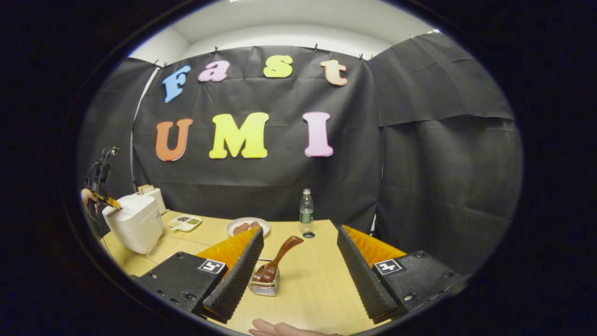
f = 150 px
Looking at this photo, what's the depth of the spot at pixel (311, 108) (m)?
It's 0.832 meters away.
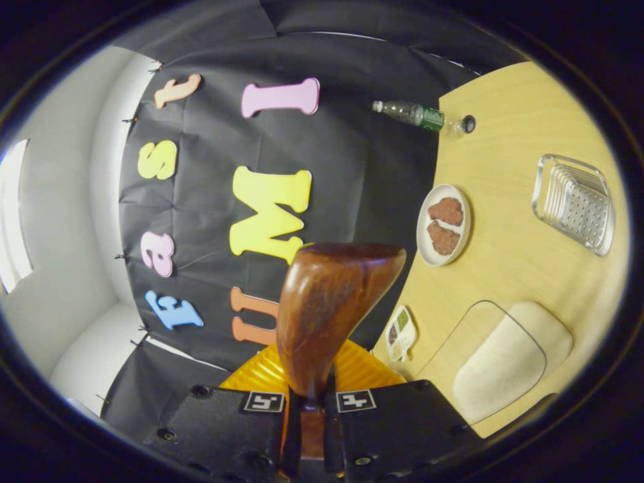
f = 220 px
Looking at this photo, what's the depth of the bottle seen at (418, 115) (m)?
It's 0.357 meters away.
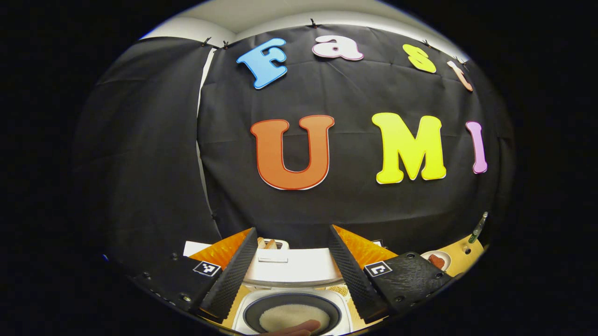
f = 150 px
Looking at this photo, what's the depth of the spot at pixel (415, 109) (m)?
It's 0.381 meters away.
